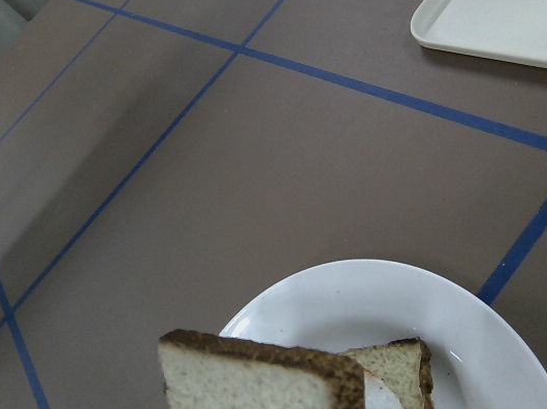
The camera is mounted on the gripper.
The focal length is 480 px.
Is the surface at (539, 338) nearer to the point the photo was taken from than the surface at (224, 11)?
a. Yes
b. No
a.
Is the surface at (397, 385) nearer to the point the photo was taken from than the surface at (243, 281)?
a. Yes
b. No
a.
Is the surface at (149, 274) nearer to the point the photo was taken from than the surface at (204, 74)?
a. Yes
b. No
a.
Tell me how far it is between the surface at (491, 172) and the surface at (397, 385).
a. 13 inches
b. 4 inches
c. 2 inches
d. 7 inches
d.
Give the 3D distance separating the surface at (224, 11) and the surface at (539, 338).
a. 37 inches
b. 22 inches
b.
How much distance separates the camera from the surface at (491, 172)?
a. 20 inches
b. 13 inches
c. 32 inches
b.
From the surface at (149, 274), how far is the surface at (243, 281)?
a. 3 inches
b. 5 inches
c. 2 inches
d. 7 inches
b.
